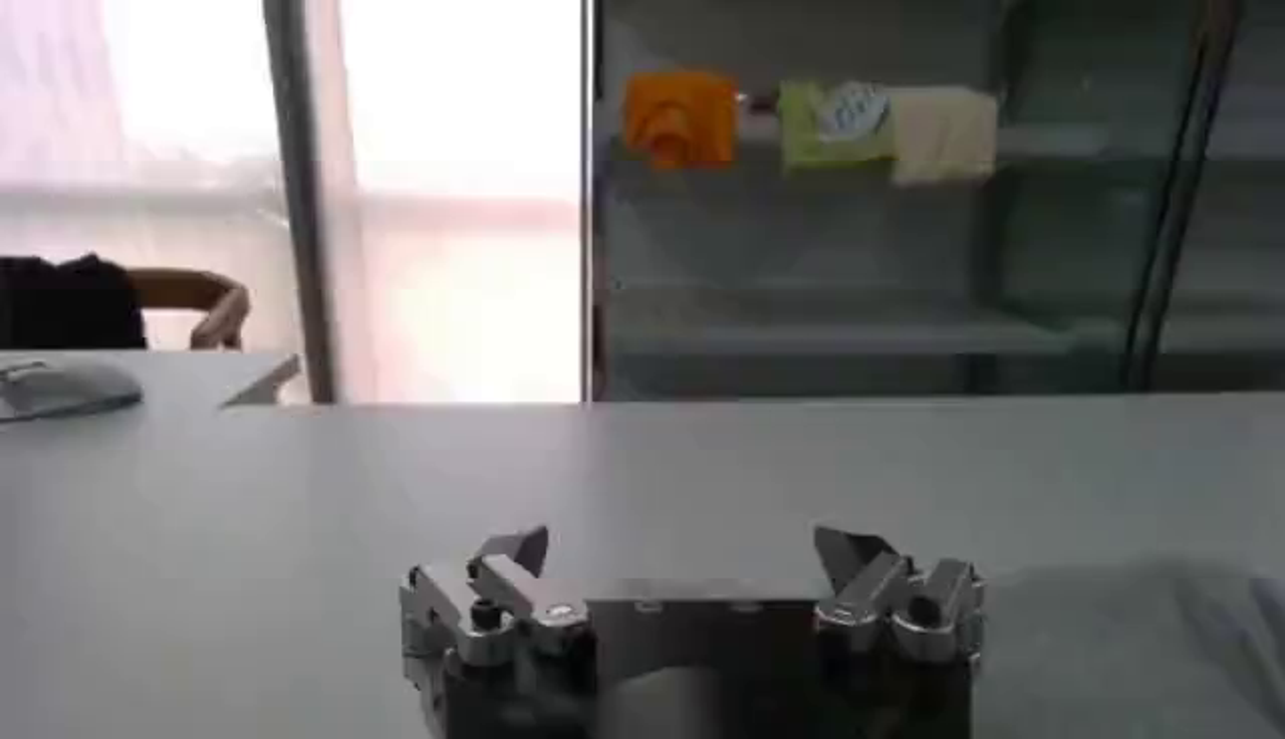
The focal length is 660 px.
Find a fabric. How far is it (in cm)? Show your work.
Pixel: (944, 117)
Edges: (943, 87), (943, 181)
Span in pixels = 181 - 87 = 94 px
Physical span: about 15.6 cm
Distance = focal length * physical span / span in pixels = 660 * 15.6 / 94 = 109.5 cm
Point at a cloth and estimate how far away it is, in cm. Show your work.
Pixel: (679, 103)
Edges: (625, 120), (735, 120)
Span in pixels = 735 - 625 = 110 px
Physical span: about 18.0 cm
Distance = focal length * physical span / span in pixels = 660 * 18.0 / 110 = 108.0 cm
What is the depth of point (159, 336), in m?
1.657
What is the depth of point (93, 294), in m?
1.411
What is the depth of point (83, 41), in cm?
151.3
